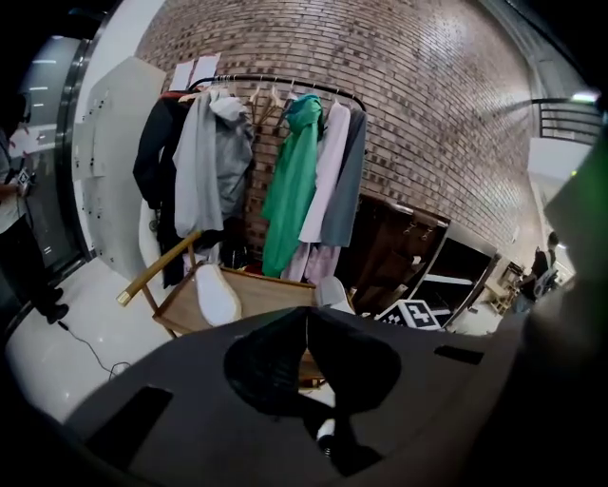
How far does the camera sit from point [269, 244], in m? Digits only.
0.585
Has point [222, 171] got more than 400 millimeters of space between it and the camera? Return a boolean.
True
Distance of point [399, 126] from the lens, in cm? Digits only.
70.2
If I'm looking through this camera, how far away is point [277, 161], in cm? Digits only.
68.8
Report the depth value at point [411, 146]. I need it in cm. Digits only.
75.2
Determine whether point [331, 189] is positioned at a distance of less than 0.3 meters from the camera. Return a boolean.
False
